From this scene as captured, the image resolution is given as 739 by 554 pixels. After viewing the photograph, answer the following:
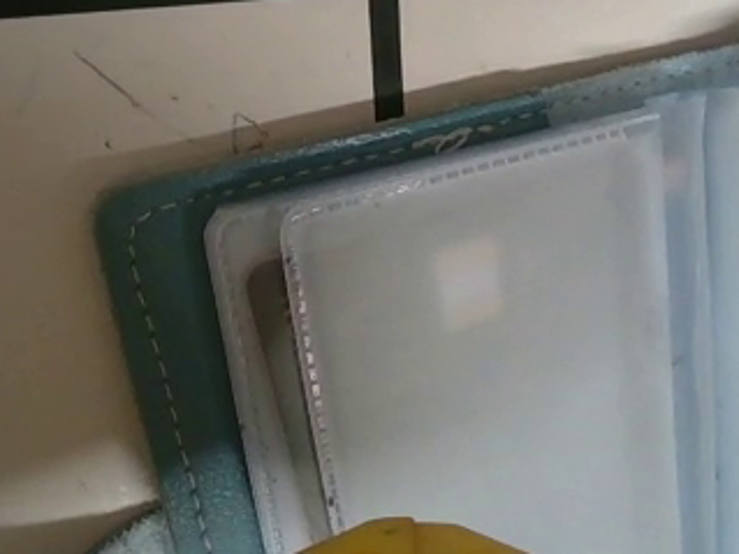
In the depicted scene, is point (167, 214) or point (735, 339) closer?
point (167, 214)

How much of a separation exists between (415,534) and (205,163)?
0.157ft

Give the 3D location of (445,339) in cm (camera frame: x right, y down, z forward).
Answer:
(1.0, 0.8, 11.7)

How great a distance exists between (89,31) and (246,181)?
0.023 metres

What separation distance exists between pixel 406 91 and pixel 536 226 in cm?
2.4

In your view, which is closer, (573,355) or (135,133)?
(135,133)

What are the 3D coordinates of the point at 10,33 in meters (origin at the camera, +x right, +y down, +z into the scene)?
(-0.037, -0.025, 0.094)

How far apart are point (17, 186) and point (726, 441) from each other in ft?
0.347

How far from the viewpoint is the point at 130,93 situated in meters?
0.101

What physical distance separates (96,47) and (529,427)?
0.073 m

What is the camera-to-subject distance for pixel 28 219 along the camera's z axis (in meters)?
0.100

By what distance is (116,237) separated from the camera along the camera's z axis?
103 millimetres

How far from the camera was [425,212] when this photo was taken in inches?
4.39

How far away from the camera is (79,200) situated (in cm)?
10.2

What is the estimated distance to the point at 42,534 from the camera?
0.111 metres

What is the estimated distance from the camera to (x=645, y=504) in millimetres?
136

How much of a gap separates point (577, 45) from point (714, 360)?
0.163ft

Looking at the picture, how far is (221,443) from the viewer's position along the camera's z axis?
0.114 metres

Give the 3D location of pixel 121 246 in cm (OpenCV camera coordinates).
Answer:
(-2.8, -0.3, 10.4)

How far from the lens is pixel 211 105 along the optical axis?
104mm

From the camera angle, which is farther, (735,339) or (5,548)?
(735,339)
